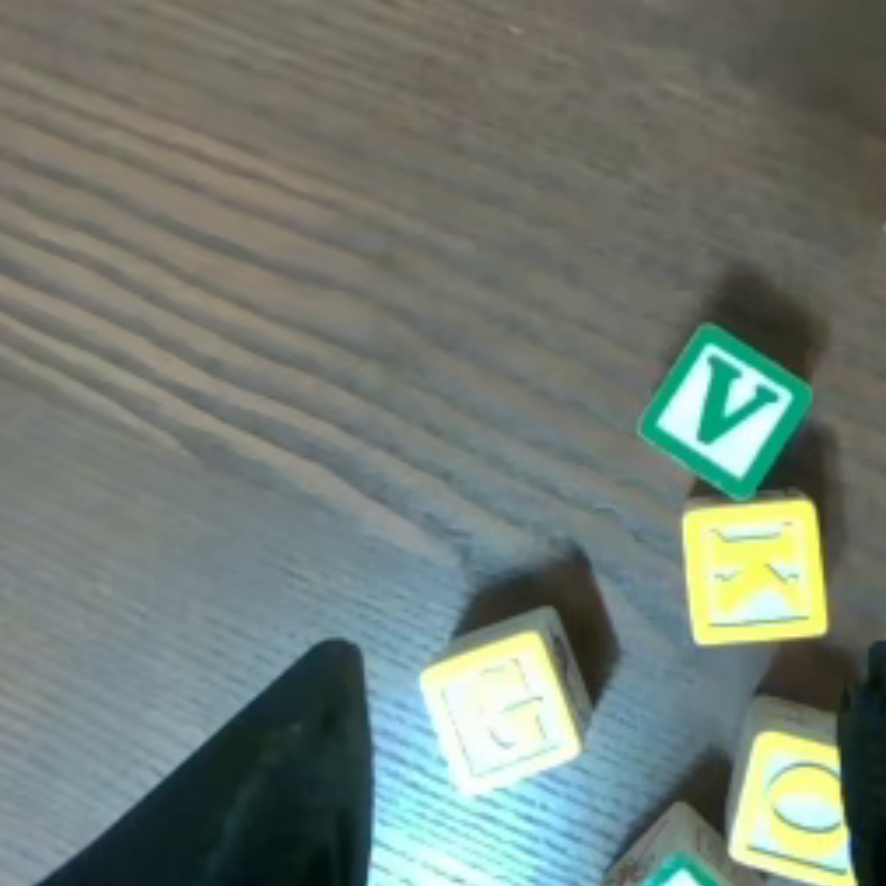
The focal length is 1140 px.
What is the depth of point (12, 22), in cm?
31.2
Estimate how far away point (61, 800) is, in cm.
29.5
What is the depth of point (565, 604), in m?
0.29
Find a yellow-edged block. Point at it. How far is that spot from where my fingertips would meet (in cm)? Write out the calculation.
Where the fingertips would meet: pixel (585, 708), depth ≈ 9.5 cm
Yellow-edged block: pixel (747, 537), depth ≈ 25.5 cm
Forward = object depth − fingertip depth = 25.5 − 9.5 = 16.0 cm
Right of the fingertips ≈ 3.5 cm
Down from the fingertips ≈ 1.8 cm
Total distance = √(forward² + right² + down²) = √(16.0² + 3.5² + 1.8²) = 16.5 cm
